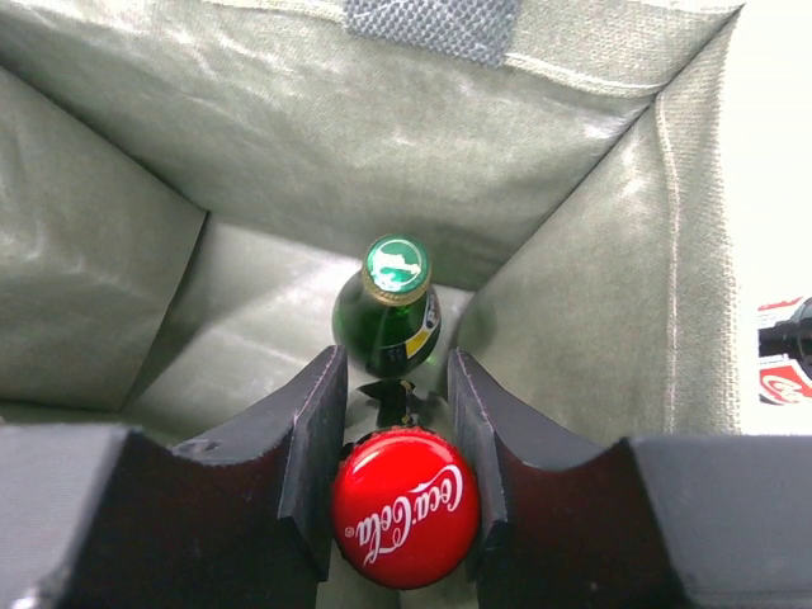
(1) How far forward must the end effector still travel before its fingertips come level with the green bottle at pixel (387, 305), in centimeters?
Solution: 4.6
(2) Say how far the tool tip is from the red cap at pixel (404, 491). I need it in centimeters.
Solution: 6.4
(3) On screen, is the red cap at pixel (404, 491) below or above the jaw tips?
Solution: below
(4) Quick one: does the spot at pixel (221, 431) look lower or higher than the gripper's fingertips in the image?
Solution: lower
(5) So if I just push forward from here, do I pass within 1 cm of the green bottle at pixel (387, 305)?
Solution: no
